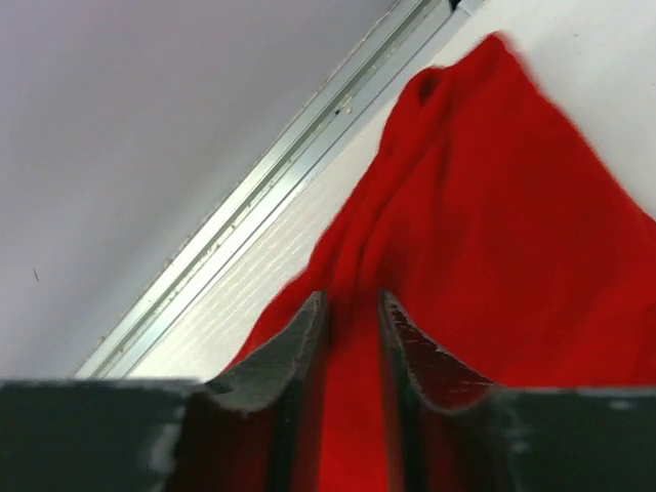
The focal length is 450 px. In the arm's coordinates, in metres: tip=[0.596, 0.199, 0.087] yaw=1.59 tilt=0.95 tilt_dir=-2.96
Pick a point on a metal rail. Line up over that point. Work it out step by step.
Metal rail: pixel (254, 205)
Spot straight below the gripper: (373, 296)
Error right in the image ≈ -0.076 m
Error up in the image ≈ 0.047 m
Image right, in the arm's axes = (cos(yaw), sin(yaw)) = (cos(1.59), sin(1.59)) = (-0.019, 1.000)
Image up, in the arm's axes = (-sin(yaw), cos(yaw)) = (-1.000, -0.019)
Move = error right × image right + error up × image up = -0.076 × (-0.019, 1.000) + 0.047 × (-1.000, -0.019) = (-0.046, -0.077) m
New position = tip + move = (0.596, 0.199) + (-0.046, -0.077) = (0.550, 0.122) m
Distance to move = √((-0.046)² + (-0.077)²) = 0.090 m
Lined up to begin with (within 0.02 m)? 0.090 ≥ 0.02, so no
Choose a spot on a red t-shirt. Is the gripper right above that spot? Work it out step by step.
Red t-shirt: pixel (532, 237)
Spot straight below the gripper: (373, 296)
Error right in the image ≈ 0.064 m
Error up in the image ≈ 0.024 m
Image right, in the arm's axes = (cos(yaw), sin(yaw)) = (cos(1.59), sin(1.59)) = (-0.019, 1.000)
Image up, in the arm's axes = (-sin(yaw), cos(yaw)) = (-1.000, -0.019)
Move = error right × image right + error up × image up = 0.064 × (-0.019, 1.000) + 0.024 × (-1.000, -0.019) = (-0.025, 0.064) m
New position = tip + move = (0.596, 0.199) + (-0.025, 0.064) = (0.571, 0.263) m
Distance to move = √((-0.025)² + 0.064²) = 0.069 m
Lined up (within 0.02 m)? 0.069 ≥ 0.02, so no
